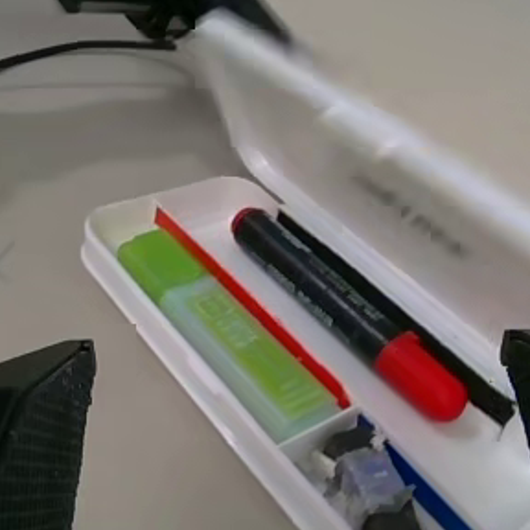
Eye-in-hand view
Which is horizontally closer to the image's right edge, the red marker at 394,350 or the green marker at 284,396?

the red marker

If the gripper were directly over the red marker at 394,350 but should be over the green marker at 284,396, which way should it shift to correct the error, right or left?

left

